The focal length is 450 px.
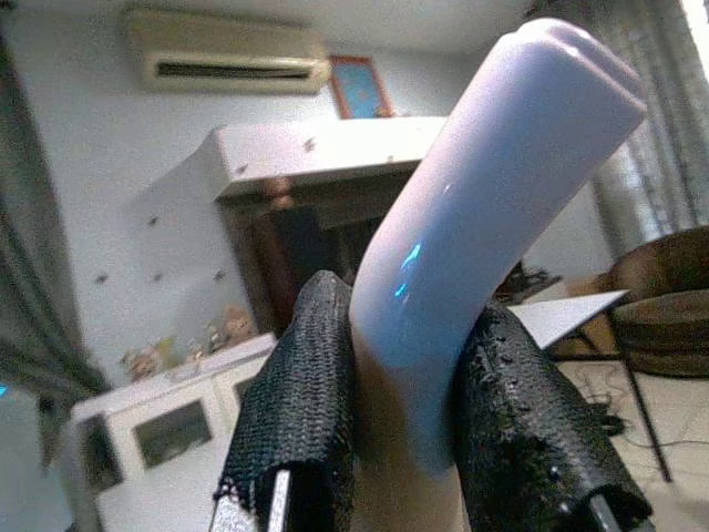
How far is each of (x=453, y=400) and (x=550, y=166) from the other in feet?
0.13

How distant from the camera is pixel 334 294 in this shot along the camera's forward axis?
0.08 m

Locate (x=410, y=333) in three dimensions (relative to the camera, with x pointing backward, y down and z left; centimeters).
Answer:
(-6.8, 1.1, -0.8)

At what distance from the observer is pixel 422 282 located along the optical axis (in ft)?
0.22

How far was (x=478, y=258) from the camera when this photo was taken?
0.07 m

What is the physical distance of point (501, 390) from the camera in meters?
0.06

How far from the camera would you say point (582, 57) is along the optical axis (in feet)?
0.20

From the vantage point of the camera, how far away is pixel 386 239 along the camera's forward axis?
2.83 inches

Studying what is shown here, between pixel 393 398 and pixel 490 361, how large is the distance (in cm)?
1.7

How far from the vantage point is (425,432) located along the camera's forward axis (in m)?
0.07

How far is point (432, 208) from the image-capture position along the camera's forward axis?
6.7 centimetres

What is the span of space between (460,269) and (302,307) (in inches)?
1.01

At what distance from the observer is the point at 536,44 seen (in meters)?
0.06

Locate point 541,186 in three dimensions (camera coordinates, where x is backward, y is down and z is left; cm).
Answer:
(-6.7, -1.1, -2.8)

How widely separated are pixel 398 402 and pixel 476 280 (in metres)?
0.02

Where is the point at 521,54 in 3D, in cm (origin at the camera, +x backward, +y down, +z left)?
(-6.3, -2.9, -2.3)
